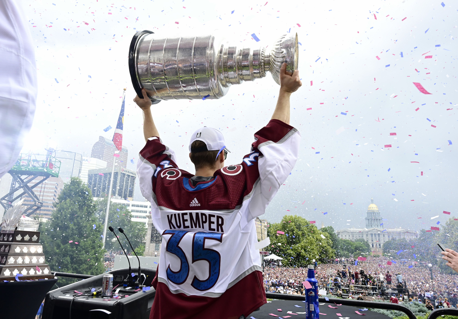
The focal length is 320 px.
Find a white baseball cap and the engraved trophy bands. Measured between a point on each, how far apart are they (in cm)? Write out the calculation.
White baseball cap: at (209, 140), depth ≈ 163.2 cm
Engraved trophy bands: at (201, 64), depth ≈ 164.4 cm
Gap across the image ≈ 39.6 cm
Depth gap = 164.4 - 163.2 = 1.2 cm
Distance = √(gap across the image² + depth gap²) = √(39.6² + 1.2²) = 39.6 cm
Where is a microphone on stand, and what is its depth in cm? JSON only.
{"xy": [129, 269], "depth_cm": 204.6}
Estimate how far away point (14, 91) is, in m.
1.222
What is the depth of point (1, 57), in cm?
122.2
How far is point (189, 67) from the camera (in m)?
1.652
